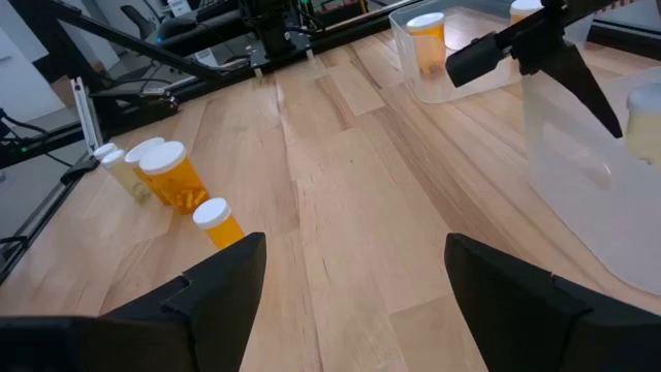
lateral correction for the round white cap at (212,212): Left.
fingertip plane to the round white cap at (212,212): 12.3 centimeters.
